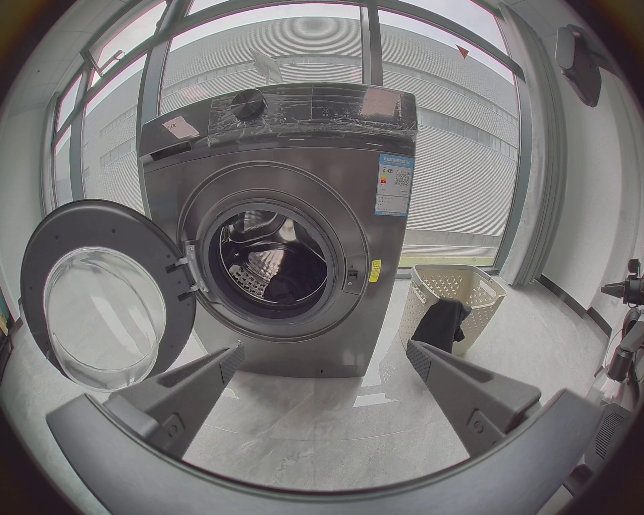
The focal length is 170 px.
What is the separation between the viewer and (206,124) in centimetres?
23.4

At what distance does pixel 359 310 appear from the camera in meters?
0.414

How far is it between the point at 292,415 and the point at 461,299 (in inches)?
35.60

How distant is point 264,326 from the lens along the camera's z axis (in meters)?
0.459

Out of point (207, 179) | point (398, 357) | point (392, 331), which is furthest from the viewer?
point (392, 331)

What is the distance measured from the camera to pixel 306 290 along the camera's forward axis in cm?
52.7

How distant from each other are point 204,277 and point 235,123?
0.359 meters

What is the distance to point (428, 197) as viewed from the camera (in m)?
1.067

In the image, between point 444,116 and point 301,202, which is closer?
point 301,202

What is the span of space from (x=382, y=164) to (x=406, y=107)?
11.7 centimetres

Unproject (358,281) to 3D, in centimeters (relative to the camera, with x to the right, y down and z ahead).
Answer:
(8.1, 5.4, 38.3)

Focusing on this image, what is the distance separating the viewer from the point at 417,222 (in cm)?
114.1

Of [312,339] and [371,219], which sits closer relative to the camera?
[371,219]

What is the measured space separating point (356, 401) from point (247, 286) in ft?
1.776

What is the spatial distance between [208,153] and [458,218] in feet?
5.074

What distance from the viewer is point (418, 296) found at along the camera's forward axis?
57.9cm

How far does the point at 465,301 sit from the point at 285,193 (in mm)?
939

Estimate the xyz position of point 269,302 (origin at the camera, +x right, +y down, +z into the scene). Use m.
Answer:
(-0.158, 0.138, 0.504)

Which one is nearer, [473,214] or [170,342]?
[170,342]

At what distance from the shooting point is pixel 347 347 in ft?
1.572

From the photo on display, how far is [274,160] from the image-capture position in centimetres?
27.5

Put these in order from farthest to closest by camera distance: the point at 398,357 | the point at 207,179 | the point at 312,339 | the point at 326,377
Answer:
the point at 398,357, the point at 326,377, the point at 312,339, the point at 207,179

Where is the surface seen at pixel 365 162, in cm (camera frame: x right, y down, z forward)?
(7.6, -16.3, 27.4)
